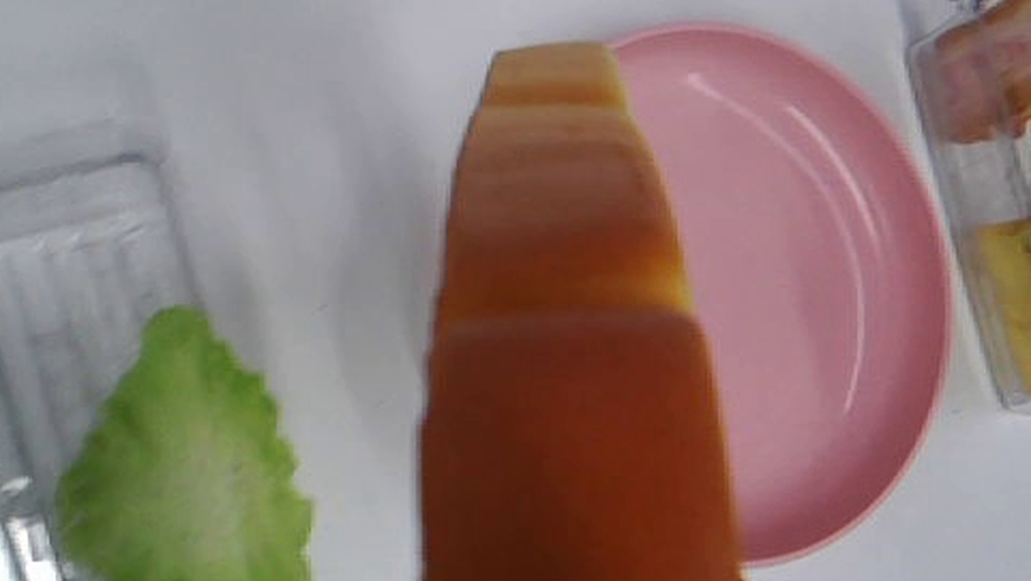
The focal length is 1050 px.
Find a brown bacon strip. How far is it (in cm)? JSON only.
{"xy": [1002, 58], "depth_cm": 42.9}
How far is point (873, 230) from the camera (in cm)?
45.2
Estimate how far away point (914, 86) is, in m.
0.48
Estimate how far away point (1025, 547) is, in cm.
48.3
